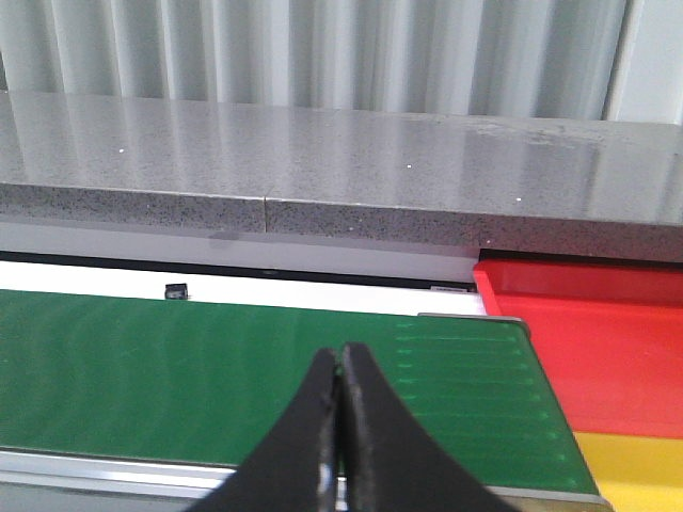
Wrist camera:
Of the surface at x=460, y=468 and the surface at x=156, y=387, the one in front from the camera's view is the surface at x=460, y=468.
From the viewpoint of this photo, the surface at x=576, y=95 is 39.5 inches away.
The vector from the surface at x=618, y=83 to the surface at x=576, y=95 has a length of 2.9 inches.
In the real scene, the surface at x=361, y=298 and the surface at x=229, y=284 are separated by 5.6 inches, point to point.
